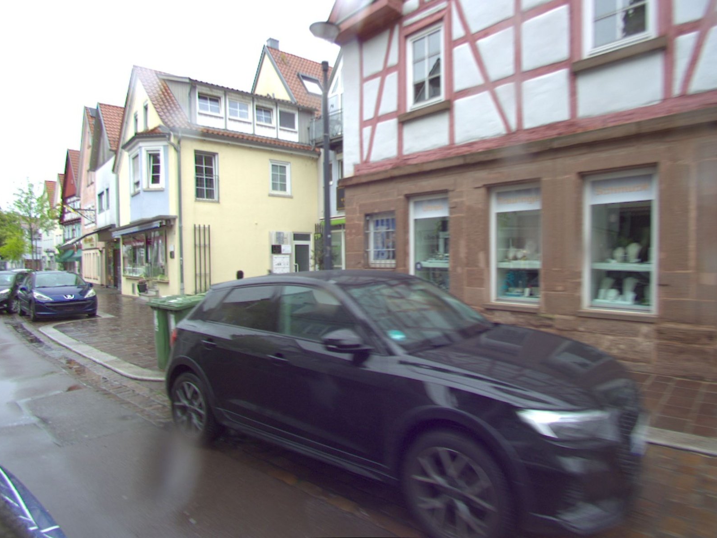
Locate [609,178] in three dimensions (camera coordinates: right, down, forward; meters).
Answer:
(3.20, -1.12, 5.61)

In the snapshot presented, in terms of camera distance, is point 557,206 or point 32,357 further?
point 32,357

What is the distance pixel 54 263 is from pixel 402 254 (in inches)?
2339

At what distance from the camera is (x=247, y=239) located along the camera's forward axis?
18545 millimetres

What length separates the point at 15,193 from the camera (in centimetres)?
2572

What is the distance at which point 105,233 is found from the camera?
89.6 feet

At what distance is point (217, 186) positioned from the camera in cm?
1779

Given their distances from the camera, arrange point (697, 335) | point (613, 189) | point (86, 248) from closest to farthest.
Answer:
point (697, 335)
point (613, 189)
point (86, 248)

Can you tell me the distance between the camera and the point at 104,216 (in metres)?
27.2

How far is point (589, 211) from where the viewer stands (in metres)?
5.77

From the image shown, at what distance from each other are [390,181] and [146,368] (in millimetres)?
13718

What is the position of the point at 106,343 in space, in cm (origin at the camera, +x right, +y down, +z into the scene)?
(-521, 149, 939)

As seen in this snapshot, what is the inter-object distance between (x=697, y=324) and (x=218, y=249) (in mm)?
16014

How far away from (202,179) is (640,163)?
619 inches

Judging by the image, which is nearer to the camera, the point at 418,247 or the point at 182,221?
the point at 418,247

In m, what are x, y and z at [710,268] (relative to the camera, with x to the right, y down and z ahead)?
(3.78, 0.00, 4.71)

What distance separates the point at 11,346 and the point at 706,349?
39.6 feet

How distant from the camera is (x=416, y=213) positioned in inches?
308

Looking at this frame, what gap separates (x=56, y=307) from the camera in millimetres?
13420

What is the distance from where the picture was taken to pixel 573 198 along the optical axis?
18.9 feet

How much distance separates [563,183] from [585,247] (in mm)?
869

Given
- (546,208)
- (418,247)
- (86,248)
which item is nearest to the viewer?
(546,208)

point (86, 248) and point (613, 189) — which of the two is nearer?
point (613, 189)
